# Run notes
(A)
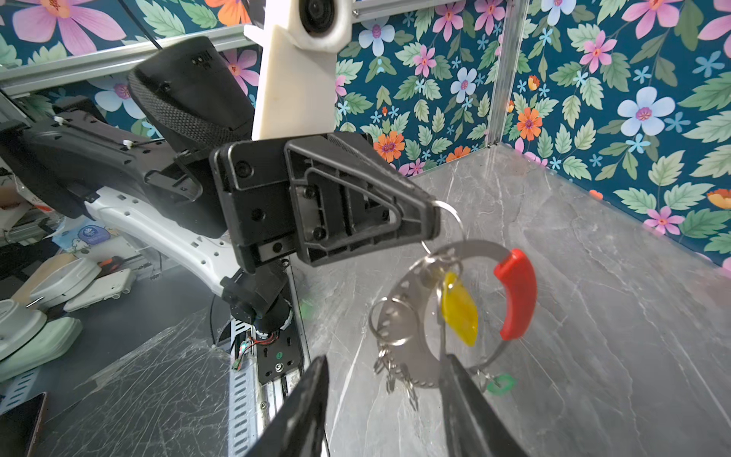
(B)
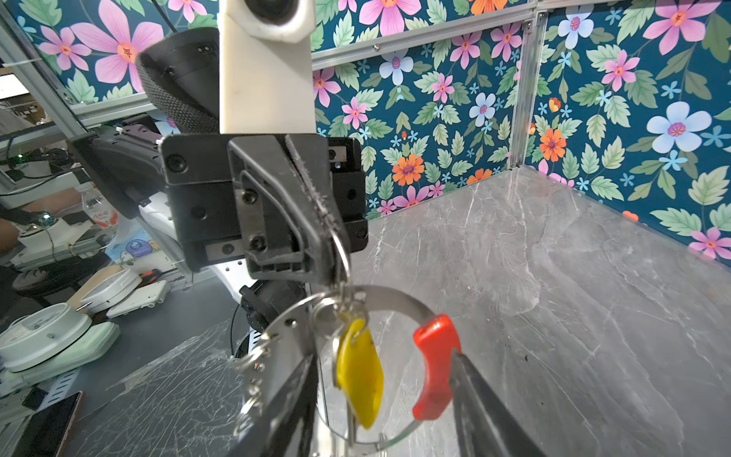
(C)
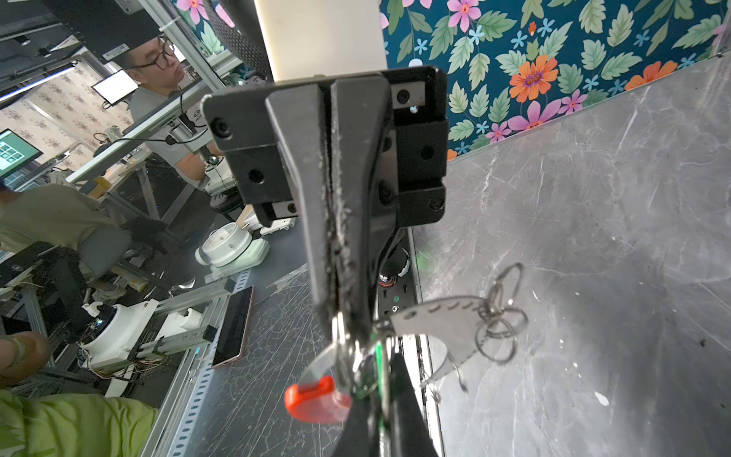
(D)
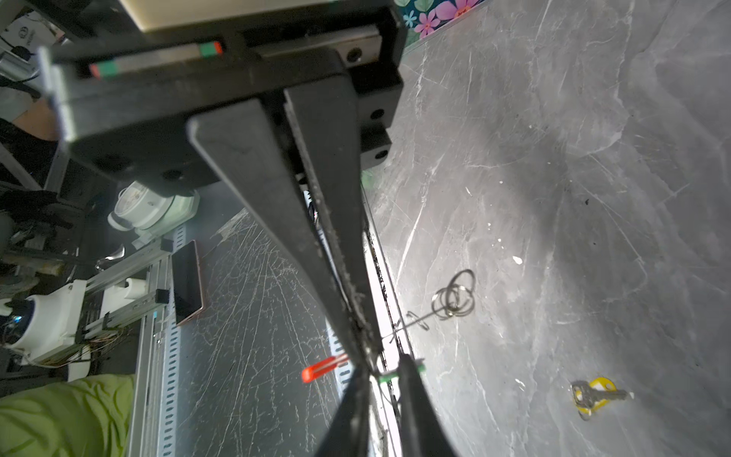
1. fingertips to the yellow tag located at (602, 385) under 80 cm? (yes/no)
yes
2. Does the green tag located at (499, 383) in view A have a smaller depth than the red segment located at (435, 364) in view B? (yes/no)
no
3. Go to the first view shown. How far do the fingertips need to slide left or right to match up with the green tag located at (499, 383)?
right by 16.9 cm
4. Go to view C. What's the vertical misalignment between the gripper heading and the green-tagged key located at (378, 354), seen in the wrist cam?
up by 3.1 cm
